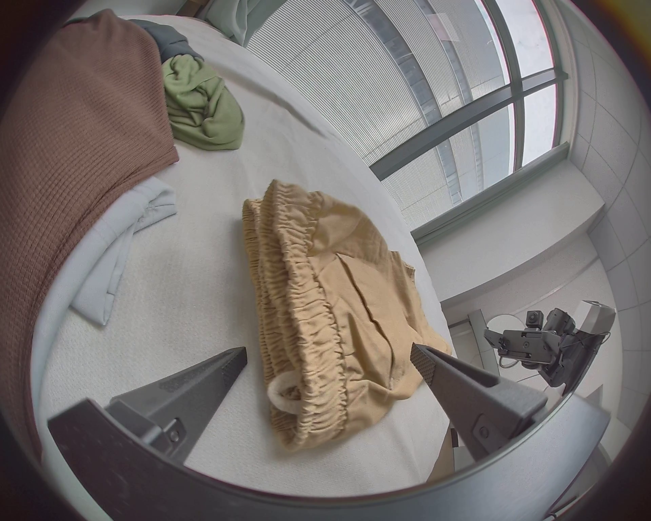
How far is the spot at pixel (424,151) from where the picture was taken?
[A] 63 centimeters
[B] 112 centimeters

[B]

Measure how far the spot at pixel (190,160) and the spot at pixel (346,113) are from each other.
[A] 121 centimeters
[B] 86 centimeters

[A]

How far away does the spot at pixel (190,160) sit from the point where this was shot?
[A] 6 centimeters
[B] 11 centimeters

[B]

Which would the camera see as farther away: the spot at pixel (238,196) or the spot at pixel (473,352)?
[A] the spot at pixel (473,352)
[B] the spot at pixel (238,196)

[A]

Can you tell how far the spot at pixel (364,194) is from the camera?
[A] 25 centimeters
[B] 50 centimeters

[B]

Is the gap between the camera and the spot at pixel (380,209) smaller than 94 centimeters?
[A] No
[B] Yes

[B]

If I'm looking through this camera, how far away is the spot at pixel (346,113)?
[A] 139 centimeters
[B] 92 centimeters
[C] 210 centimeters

[B]

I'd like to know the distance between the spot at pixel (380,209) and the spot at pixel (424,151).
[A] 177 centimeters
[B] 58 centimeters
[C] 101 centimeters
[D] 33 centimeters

[C]

